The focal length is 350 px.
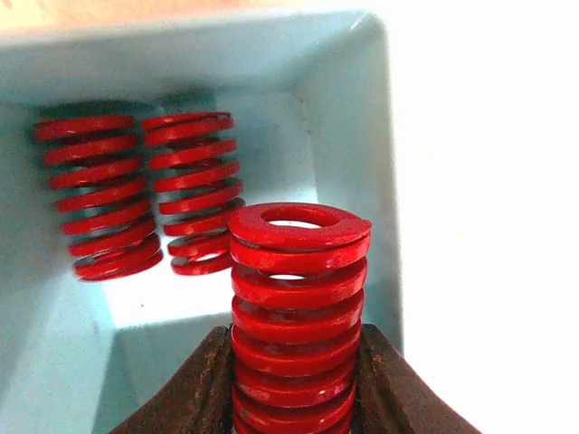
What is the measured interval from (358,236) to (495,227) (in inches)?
4.50

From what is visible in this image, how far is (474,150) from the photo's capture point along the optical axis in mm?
150

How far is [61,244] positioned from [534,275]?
20.4 centimetres

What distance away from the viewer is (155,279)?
0.476 ft

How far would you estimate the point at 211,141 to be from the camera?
0.381 ft

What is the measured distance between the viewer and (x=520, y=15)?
0.139 metres

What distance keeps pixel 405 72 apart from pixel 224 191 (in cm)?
8.6

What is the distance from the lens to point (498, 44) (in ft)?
0.462

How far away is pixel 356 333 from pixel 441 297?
0.331 ft

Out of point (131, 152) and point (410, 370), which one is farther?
point (131, 152)

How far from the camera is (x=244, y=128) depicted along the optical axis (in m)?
0.135

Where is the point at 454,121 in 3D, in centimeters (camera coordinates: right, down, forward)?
(6.6, -4.2, 14.6)

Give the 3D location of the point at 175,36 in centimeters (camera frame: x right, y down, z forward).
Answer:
(-2.6, -4.0, 7.6)

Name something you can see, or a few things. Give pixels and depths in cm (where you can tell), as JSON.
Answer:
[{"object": "light blue bin", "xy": [362, 117]}, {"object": "large red coil spring", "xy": [298, 298], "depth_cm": 7.3}]

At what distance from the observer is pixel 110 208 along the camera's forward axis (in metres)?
0.115

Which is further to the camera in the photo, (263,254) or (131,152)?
(131,152)

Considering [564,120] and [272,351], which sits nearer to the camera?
[272,351]

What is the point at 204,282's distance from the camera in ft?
0.487
